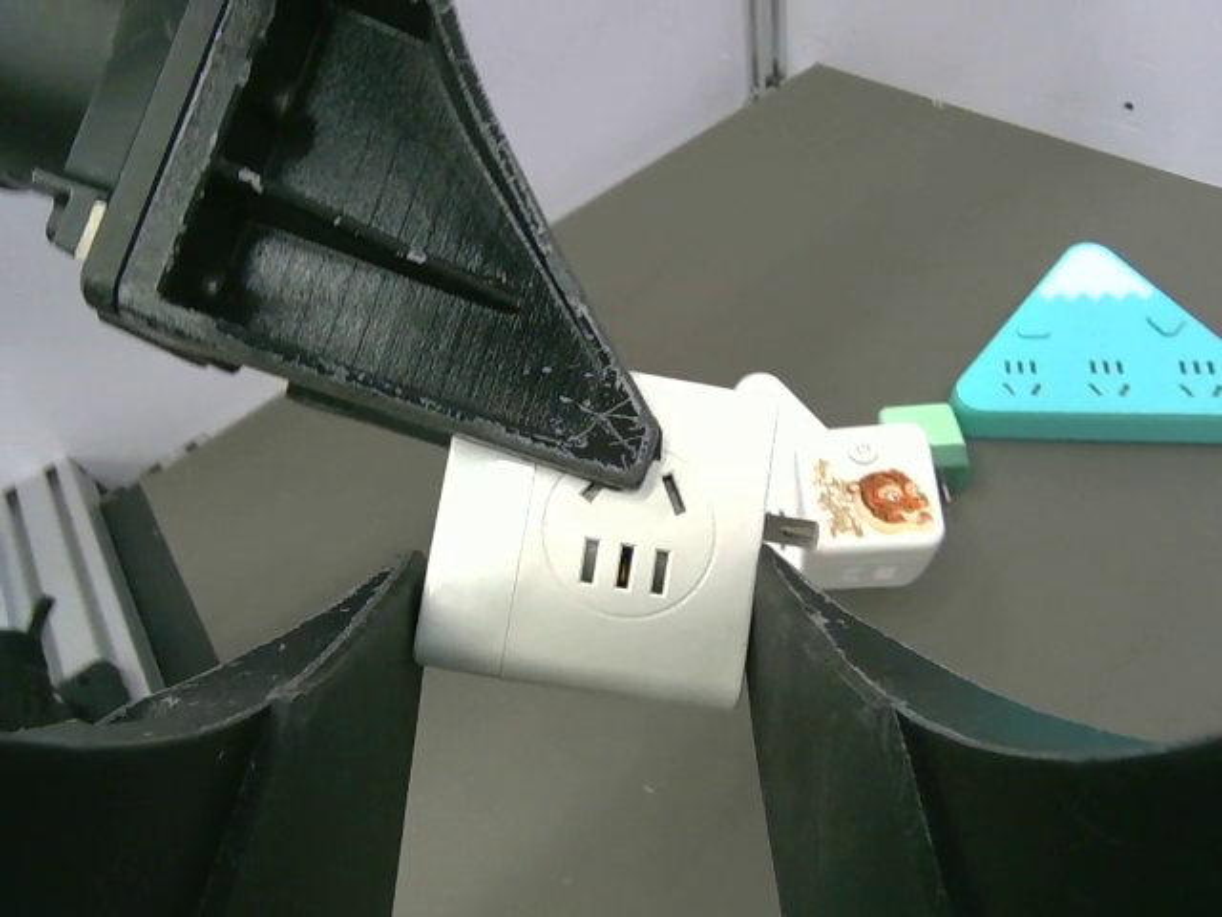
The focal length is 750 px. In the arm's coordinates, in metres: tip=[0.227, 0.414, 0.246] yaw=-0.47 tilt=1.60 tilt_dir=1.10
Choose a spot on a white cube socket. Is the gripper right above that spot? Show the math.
White cube socket: at (566, 581)
Where the gripper would land: (592, 566)
Offset right in the picture ≈ -0.001 m
Offset up in the picture ≈ -0.013 m
Picture right, in the arm's axes = (cos(yaw), sin(yaw)) = (cos(-0.47), sin(-0.47)) = (0.892, -0.453)
Picture up, in the arm's axes = (-sin(yaw), cos(yaw)) = (0.453, 0.892)
Move = offset right × picture right + offset up × picture up = -0.001 × (0.892, -0.453) + (-0.013) × (0.453, 0.892) = (-0.007, -0.011) m
Target = tip + move = (0.227, 0.414) + (-0.007, -0.011) = (0.220, 0.403) m
Distance to move = √((-0.007)² + (-0.011)²) = 0.013 m
Lined up (within 0.02 m)? 0.013 < 0.02, so yes
